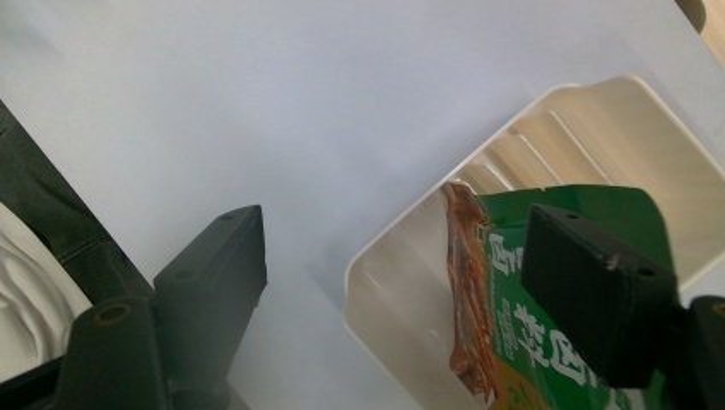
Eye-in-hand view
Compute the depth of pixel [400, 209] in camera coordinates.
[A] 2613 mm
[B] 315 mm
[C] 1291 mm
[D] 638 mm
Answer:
B
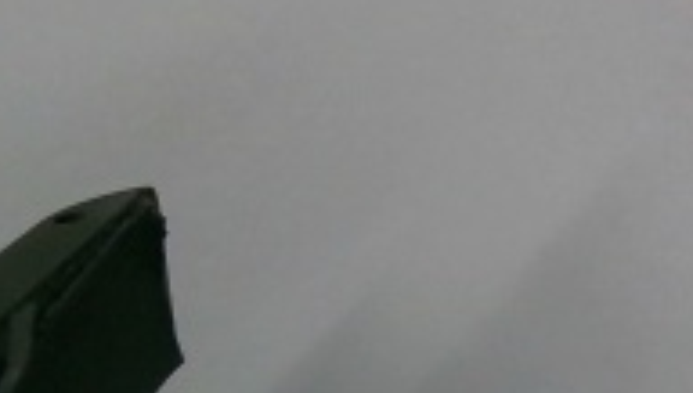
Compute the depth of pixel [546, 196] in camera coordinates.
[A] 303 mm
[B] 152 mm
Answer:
B
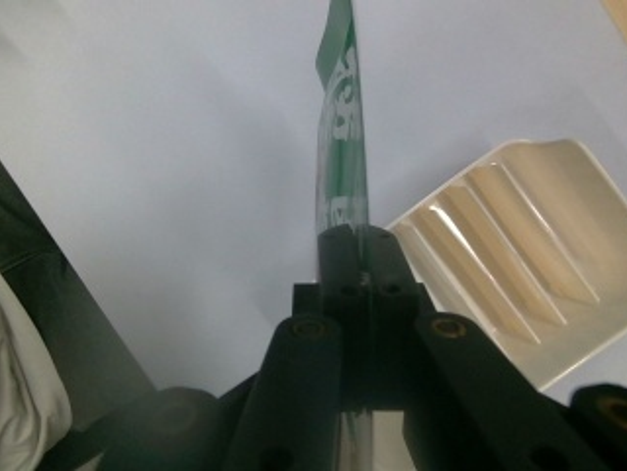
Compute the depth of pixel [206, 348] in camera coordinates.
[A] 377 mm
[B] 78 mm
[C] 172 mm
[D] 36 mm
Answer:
A
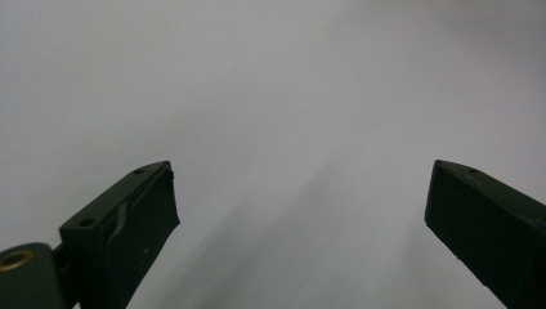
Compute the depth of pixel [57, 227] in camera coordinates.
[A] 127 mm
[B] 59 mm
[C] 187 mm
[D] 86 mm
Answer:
A
